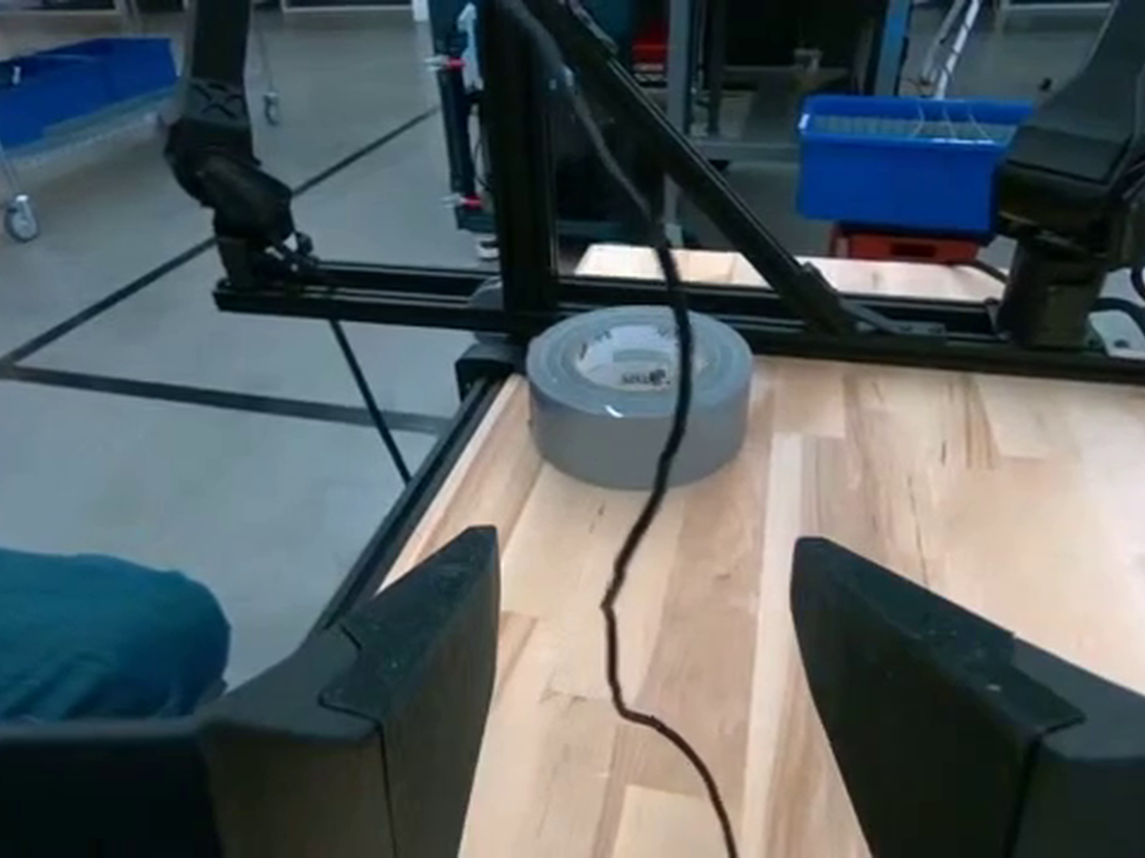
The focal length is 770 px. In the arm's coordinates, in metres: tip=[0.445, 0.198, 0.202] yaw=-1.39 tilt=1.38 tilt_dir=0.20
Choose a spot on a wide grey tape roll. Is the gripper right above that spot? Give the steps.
Wide grey tape roll: at (614, 356)
Where the gripper would land: below the image
Error right in the image ≈ 0.000 m
Error up in the image ≈ 0.366 m
Image right, in the arm's axes = (cos(yaw), sin(yaw)) = (cos(-1.39), sin(-1.39)) = (0.180, -0.984)
Image up, in the arm's axes = (-sin(yaw), cos(yaw)) = (0.984, 0.180)
Move = error right × image right + error up × image up = 0.000 × (0.180, -0.984) + 0.366 × (0.984, 0.180) = (0.360, 0.066) m
Target = tip + move = (0.445, 0.198) + (0.360, 0.066) = (0.805, 0.264) m
Length of the move = √(0.360² + 0.066²) = 0.366 m
Lined up (within 0.02 m)? 0.366 ≥ 0.02, so no
